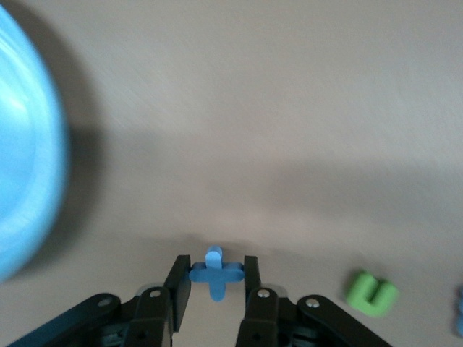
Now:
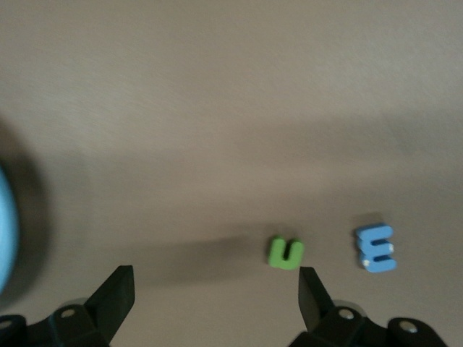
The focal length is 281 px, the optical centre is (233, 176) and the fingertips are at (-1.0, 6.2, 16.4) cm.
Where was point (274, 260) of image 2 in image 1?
[355, 300]
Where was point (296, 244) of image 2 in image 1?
[388, 287]
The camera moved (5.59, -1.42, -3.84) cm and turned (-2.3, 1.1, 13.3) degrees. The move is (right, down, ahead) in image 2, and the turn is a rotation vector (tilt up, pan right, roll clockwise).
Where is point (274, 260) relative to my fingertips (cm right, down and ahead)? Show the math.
In image 1: (355, 300)
Lens distortion: small
With the camera's turn undone = (355, 300) rotated by (2.3, -1.1, -13.3) degrees = (370, 256)
Shift in x = 370 - 274 = 96 px
Pixels from centre = 370 - 233 = 137 px
Depth = (focal length · move right - pixels from centre · move ahead) / shift = (281 · 5.59 - 137 · (-3.84)) / 96 = (1570.79 - (-526.08)) / 96 = 2096.87 / 96 = 21.8 cm
Right of the camera = (x - centre x) · depth / focal length = (274 - 233) · 21.8 / 281 = 3.2 cm
Down from the camera = (y - centre y) · depth / focal length = (260 - 176) · 21.8 / 281 = 6.5 cm
Offset = (right, down, depth) - fingertips = (3.2, 6.5, 21.8) - (-1.0, 6.2, 16.4) = (4.2, 0.3, 5.4) cm
Would closing now pinch that exact spot? no
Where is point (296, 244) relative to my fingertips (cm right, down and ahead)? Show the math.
In image 1: (388, 287)
Lens distortion: small
With the camera's turn undone = (388, 287) rotated by (2.3, -1.1, -13.3) degrees = (399, 236)
Shift in x = 399 - 296 = 103 px
Pixels from centre = 399 - 233 = 166 px
Depth = (focal length · move right - pixels from centre · move ahead) / shift = (281 · 5.59 - 166 · (-3.84)) / 103 = (1570.79 - (-637.44)) / 103 = 2208.23 / 103 = 21.4 cm
Right of the camera = (x - centre x) · depth / focal length = (296 - 233) · 21.4 / 281 = 4.8 cm
Down from the camera = (y - centre y) · depth / focal length = (244 - 176) · 21.4 / 281 = 5.2 cm
Offset = (right, down, depth) - fingertips = (4.8, 5.2, 21.4) - (-1.0, 6.2, 16.4) = (5.8, -1.0, 5.0) cm
Would closing now pinch that exact spot? no
